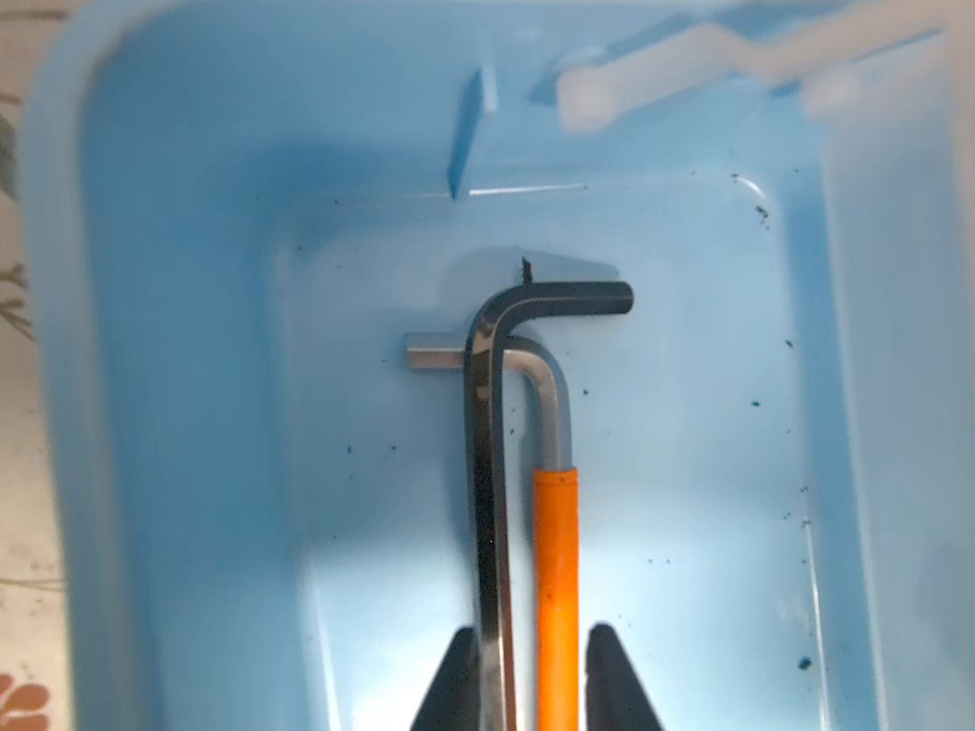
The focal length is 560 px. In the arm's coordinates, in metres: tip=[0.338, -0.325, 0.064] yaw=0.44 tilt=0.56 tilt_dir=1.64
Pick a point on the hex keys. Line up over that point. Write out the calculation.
Hex keys: pixel (553, 532)
Going straight down, the gripper lands at: (487, 576)
Gap right in the picture ~ 0.015 m
Gap up in the picture ~ 0.009 m
Picture right, in the arm's axes = (cos(yaw), sin(yaw)) = (cos(0.44), sin(0.44)) = (0.905, 0.426)
Picture up, in the arm's axes = (-sin(yaw), cos(yaw)) = (-0.426, 0.905)
Move = gap right * picture right + gap up * picture up = 0.015 * (0.905, 0.426) + 0.009 * (-0.426, 0.905) = (0.010, 0.015) m
New position = tip + move = (0.338, -0.325) + (0.010, 0.015) = (0.348, -0.310) m
Length of the move = sqrt(0.010**2 + 0.015**2) = 0.018 m
Lined up before the move (within 0.02 m)? 0.018 < 0.02, so yes
